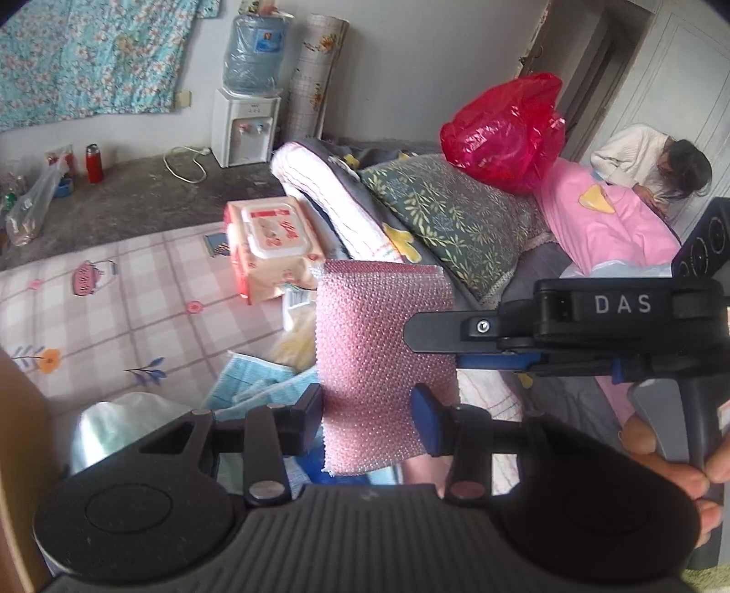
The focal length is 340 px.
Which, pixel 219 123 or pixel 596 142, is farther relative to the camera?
pixel 596 142

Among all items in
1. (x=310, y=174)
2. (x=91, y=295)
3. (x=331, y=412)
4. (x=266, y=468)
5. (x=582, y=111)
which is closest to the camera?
(x=266, y=468)

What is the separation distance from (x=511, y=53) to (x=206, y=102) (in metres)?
2.07

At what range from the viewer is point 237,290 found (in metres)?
0.42

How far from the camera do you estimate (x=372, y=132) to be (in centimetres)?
192.4

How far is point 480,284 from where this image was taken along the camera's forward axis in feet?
1.57

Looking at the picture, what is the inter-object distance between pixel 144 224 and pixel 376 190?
1.04 meters

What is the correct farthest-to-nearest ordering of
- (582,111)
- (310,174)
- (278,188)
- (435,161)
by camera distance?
(582,111), (278,188), (435,161), (310,174)

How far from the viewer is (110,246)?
1.325ft

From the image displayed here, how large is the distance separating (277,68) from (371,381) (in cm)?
159.0

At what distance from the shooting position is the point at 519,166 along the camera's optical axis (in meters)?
0.59

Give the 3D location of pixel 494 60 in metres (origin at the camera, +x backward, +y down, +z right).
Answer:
(-1.812, -1.772, 0.881)

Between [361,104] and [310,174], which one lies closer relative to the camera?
[310,174]

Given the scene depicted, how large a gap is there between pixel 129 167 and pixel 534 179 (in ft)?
5.54

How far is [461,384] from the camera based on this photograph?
0.37m

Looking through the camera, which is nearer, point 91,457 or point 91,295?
point 91,457

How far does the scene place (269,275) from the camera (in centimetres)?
40.3

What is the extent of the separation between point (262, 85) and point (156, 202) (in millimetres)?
685

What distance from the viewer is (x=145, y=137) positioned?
1.24 m

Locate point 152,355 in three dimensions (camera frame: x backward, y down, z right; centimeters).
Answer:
(-33.4, 4.9, -24.8)

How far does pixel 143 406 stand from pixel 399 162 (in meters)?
0.52

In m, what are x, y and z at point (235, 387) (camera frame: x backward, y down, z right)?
(-0.329, 0.078, -0.138)

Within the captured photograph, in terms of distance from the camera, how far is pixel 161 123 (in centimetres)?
124.0
